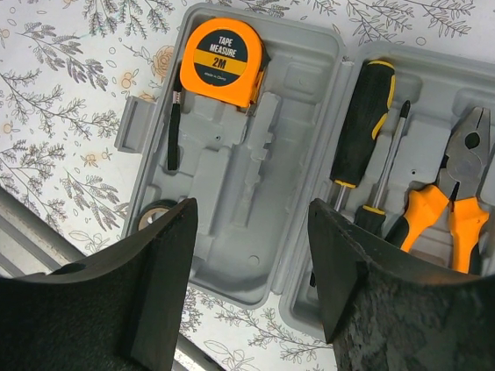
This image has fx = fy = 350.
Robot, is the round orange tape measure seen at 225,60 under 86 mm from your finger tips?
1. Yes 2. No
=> 2
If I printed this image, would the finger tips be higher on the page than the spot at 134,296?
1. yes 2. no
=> 1
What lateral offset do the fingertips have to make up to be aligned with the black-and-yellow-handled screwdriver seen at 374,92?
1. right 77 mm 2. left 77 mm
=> 1
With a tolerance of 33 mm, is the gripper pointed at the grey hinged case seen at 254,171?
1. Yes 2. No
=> 2
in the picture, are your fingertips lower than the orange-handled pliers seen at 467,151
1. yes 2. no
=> 1
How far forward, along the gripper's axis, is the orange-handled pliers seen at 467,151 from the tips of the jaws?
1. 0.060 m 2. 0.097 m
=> 1
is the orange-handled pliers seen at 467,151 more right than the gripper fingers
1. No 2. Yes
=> 2
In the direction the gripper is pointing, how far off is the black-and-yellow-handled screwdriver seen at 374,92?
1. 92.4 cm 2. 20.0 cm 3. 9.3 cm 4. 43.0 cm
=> 3
